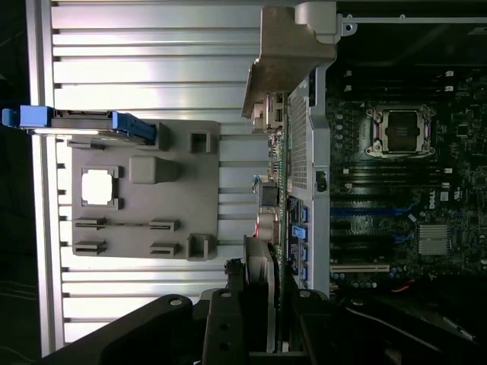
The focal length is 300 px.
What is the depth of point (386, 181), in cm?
43.3
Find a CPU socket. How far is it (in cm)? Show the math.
Position in the image: (401, 128)
Edges: (371, 131), (431, 131)
Span in pixels = 431 - 371 = 60 px
True span ≈ 8.7 cm
Distance from the camera = focal length × true span / span in pixels = 300 × 8.7 / 60 = 43.5 cm
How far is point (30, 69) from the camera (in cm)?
44.3
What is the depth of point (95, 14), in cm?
43.9
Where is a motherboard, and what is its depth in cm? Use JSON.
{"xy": [408, 172], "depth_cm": 43.2}
